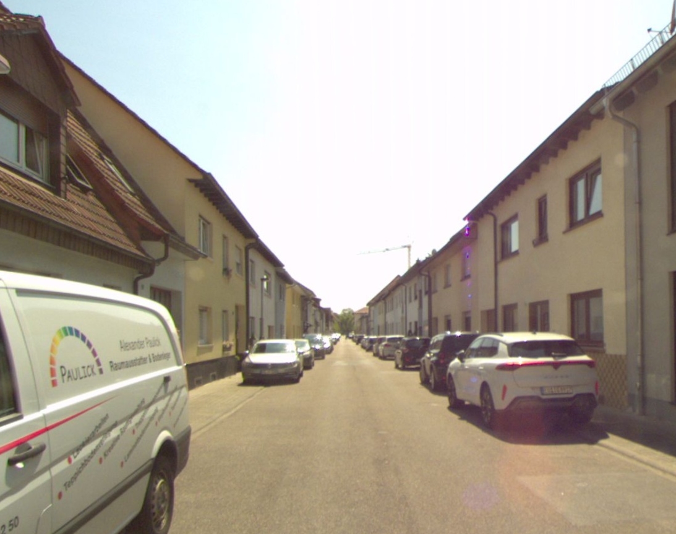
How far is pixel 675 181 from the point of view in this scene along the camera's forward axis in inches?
337

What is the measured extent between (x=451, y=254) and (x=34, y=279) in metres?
19.8

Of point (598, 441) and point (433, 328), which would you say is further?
point (433, 328)

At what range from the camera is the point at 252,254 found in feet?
96.4

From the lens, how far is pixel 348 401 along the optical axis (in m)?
14.0

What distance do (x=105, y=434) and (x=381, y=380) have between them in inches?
651

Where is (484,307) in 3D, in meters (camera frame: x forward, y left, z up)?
(21.63, -5.98, -1.59)

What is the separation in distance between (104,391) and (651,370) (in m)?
8.66

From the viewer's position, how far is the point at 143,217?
603 inches

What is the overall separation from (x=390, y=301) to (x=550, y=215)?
55.4 m

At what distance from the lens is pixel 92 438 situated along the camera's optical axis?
350 cm

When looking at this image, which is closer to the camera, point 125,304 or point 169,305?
point 125,304

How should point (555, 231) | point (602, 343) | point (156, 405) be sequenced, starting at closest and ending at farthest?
1. point (156, 405)
2. point (602, 343)
3. point (555, 231)

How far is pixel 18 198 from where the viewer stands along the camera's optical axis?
9.43 metres

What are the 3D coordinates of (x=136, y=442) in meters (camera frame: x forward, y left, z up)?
(4.09, 1.26, -1.19)

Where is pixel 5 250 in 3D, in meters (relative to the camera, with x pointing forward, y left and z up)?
(8.83, 4.18, 0.14)

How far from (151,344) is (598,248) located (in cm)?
952

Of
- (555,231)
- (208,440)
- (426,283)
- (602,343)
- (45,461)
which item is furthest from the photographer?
(426,283)

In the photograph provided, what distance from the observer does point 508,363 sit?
843 centimetres

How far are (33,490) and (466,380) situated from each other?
841 cm

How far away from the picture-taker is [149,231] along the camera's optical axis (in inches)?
533

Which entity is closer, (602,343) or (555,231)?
(602,343)

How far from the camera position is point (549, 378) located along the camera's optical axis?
8040 millimetres
